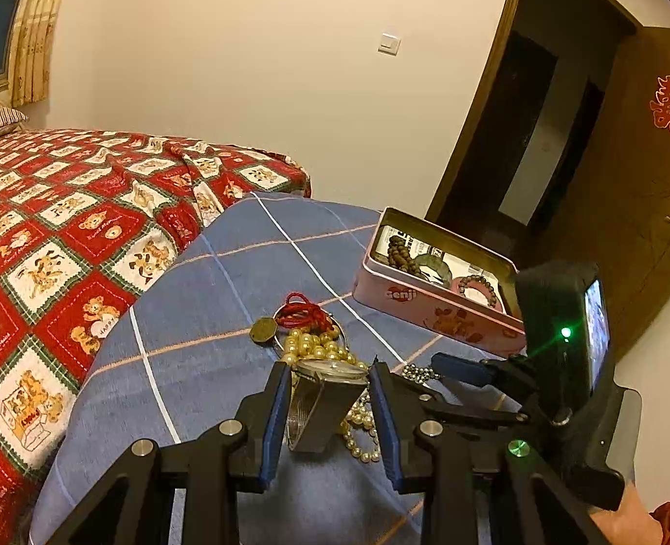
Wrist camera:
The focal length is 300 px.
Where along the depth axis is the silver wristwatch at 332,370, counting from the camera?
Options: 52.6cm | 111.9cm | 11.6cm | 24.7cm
11.6cm
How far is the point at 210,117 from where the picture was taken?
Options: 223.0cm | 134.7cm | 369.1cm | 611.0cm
134.7cm
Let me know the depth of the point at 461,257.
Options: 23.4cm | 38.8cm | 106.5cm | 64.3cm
38.8cm
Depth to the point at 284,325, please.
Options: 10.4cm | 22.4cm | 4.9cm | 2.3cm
22.4cm
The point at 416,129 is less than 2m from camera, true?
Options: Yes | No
Yes
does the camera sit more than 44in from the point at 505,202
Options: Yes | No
Yes
